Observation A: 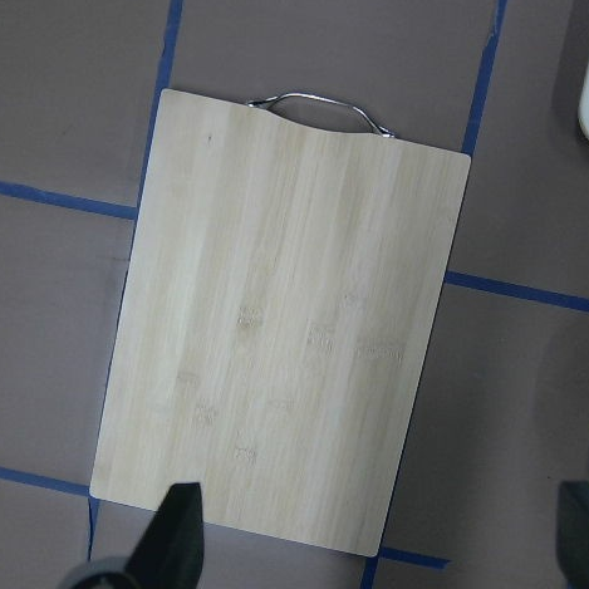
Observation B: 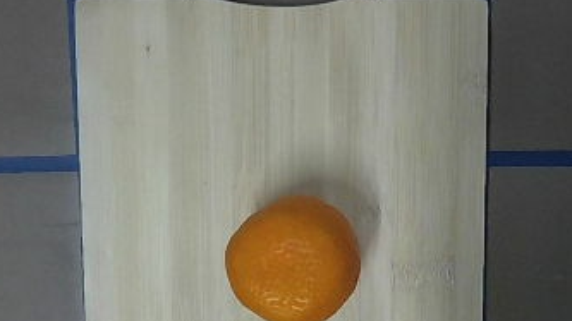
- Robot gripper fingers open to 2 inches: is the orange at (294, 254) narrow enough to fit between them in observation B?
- no
